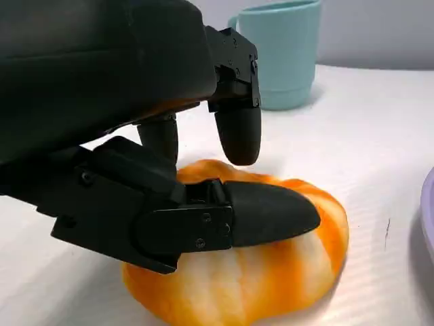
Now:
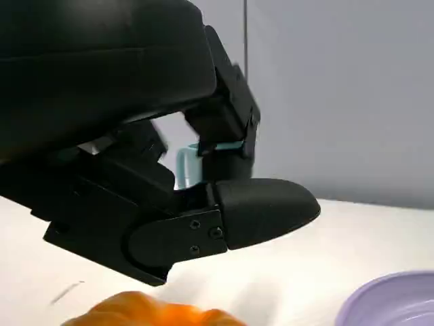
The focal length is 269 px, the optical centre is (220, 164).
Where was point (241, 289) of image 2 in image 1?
[307, 160]
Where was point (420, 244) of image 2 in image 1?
out of view
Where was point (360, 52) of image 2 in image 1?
out of view
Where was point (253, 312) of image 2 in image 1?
[322, 180]
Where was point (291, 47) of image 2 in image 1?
out of view
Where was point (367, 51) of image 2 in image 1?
out of view
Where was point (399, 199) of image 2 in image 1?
out of view
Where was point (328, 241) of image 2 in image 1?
[406, 113]
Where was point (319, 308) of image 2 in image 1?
[394, 176]
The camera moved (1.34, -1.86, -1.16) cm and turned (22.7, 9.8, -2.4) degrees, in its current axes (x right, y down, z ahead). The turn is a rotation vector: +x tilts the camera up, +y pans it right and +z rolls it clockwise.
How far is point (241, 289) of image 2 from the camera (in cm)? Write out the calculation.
Match in image 1: (307, 160)
Lens distortion: small
Without the rotation = (307, 160) rotated by (-22.7, -9.8, 2.4) degrees = (260, 273)
Shift in x = 260 - 241 = 19 px
Pixels from centre = 260 - 220 = 40 px
Depth = (focal length * move right - pixels from centre * move ahead) / shift = (269 * 1.34 - 40 * (-1.16)) / 19 = (360.46 - (-46.4)) / 19 = 406.86 / 19 = 21.4 cm
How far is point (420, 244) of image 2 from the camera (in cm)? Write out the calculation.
Match in image 1: out of view, so can't triangulate
Depth by eye: about 26.3 cm
